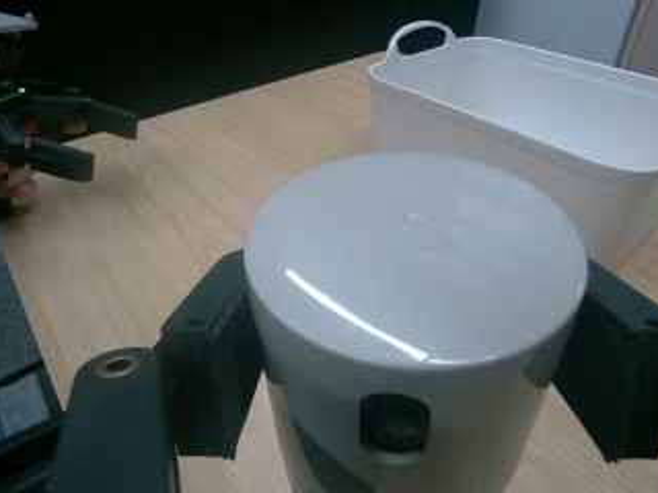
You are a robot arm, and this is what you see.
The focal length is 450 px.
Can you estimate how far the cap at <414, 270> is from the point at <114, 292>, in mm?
313 mm

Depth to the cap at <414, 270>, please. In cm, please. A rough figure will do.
7 cm

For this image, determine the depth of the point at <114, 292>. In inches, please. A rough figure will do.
13 in

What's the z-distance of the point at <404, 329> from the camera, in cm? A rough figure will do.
6 cm

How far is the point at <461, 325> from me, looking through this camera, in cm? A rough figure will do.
6 cm

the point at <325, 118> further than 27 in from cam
no

